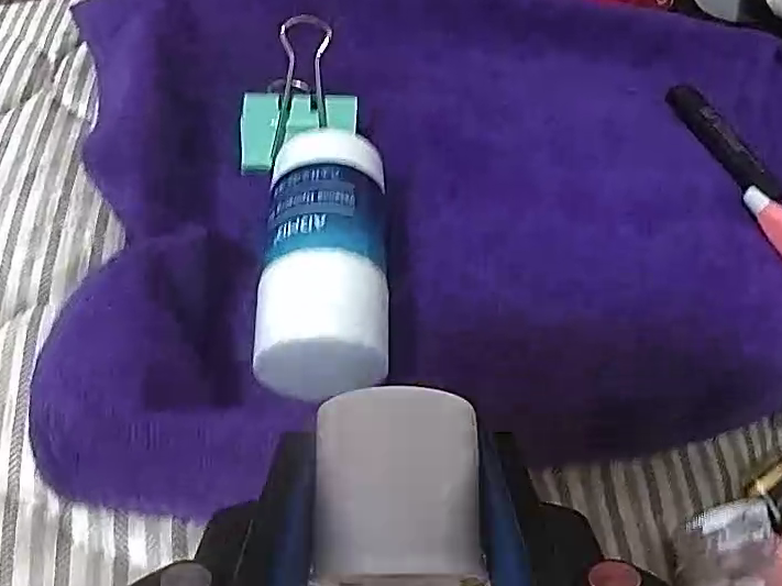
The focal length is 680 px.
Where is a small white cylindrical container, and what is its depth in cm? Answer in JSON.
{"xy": [325, 277], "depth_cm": 17.1}
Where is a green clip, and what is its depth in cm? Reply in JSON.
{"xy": [256, 103], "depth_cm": 22.7}
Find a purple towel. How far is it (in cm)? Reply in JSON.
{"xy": [581, 273], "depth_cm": 23.8}
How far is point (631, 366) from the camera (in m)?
0.218
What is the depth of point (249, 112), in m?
0.226
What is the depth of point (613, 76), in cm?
32.4
